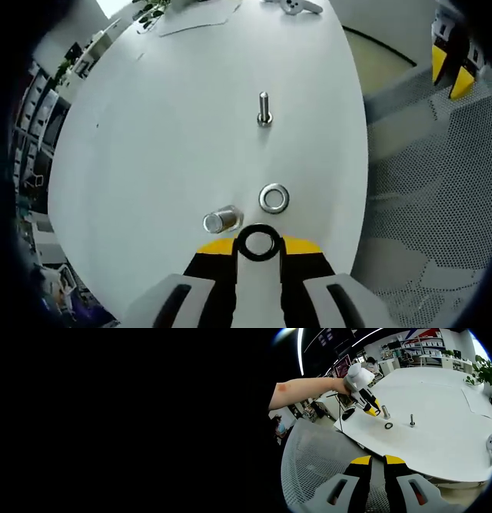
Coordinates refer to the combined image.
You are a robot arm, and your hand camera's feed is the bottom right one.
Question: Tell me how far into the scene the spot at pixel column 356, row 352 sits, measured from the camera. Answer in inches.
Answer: about 126.4 in

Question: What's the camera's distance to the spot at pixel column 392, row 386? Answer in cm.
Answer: about 62.0 cm

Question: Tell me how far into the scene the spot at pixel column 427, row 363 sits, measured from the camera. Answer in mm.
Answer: about 2863 mm

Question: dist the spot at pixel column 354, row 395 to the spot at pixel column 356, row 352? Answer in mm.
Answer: about 4753 mm

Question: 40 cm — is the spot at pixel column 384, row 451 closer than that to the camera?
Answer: yes

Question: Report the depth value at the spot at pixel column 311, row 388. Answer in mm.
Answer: about 203 mm

